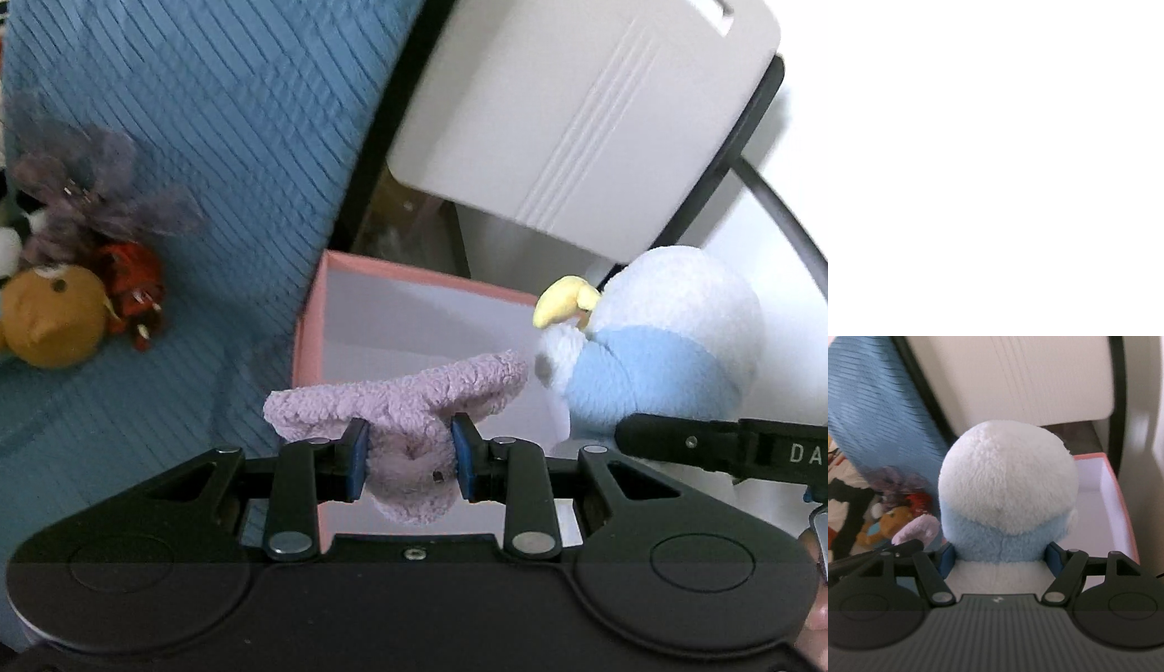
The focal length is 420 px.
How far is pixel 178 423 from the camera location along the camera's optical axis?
1.080 ft

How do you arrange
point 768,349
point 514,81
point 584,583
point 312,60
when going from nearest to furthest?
1. point 584,583
2. point 312,60
3. point 514,81
4. point 768,349

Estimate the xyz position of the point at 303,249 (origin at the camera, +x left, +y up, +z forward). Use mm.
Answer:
(98, 74, 353)

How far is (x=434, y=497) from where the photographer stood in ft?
0.418

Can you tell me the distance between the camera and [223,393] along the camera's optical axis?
36.4cm

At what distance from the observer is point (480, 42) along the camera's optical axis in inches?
10.28

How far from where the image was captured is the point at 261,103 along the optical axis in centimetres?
26.1

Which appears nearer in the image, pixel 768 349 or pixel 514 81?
pixel 514 81

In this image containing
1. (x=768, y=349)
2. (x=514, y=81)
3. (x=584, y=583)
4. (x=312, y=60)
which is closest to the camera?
(x=584, y=583)

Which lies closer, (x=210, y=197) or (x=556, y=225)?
(x=210, y=197)

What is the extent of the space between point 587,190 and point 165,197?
0.402 m

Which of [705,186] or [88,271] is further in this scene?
[705,186]

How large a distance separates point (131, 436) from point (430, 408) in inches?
12.07

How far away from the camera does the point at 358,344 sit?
0.413 metres

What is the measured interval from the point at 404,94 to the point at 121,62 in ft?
0.776

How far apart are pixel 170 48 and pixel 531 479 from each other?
13.52 inches

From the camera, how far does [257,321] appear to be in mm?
408

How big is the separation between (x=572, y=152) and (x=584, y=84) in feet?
0.226

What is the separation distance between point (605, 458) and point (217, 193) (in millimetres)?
343

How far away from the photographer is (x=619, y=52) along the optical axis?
0.883 ft

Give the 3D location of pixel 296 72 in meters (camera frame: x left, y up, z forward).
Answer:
(0.084, 0.186, 0.246)

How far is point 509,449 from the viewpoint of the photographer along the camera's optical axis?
9.7cm

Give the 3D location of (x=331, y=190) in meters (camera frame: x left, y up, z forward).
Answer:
(0.066, 0.115, 0.315)
